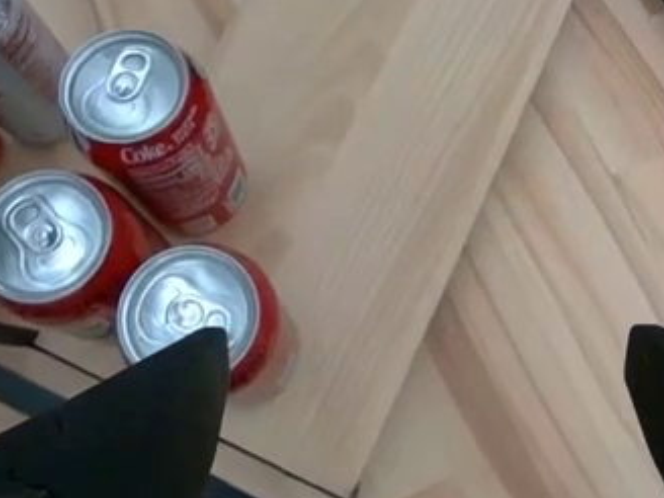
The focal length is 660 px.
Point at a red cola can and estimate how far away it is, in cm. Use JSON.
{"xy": [61, 241], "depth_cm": 26.0}
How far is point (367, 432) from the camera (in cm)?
36.1
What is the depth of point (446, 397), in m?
0.408
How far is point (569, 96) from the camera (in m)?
0.468
